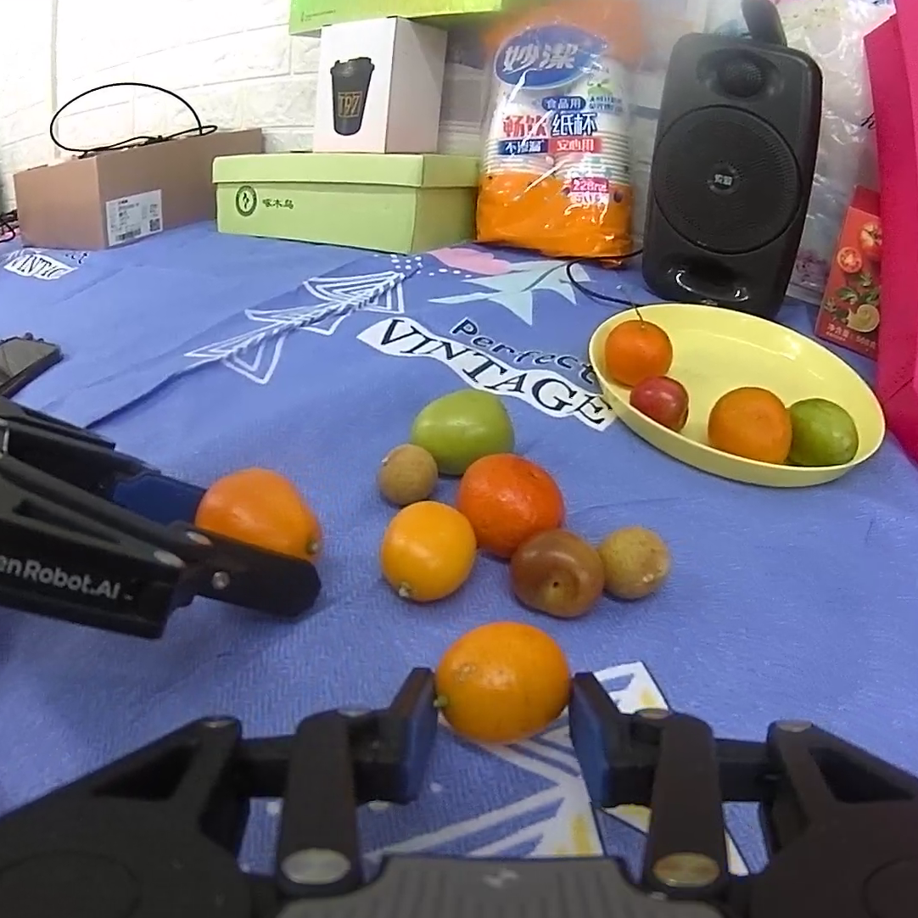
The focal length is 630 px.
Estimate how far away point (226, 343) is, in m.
0.384
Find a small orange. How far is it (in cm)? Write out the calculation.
Pixel: (504, 681)
Edge pixels: (488, 624), (518, 740)
Span in the image = sqrt((518 - 488)**2 + (740 - 624)**2) = 120 px
Real span ~ 2.7 cm
Distance from the camera = focal length * real span / span in the image = 630 * 2.7 / 120 = 14.2 cm
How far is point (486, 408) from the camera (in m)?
0.281
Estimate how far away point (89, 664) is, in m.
0.188
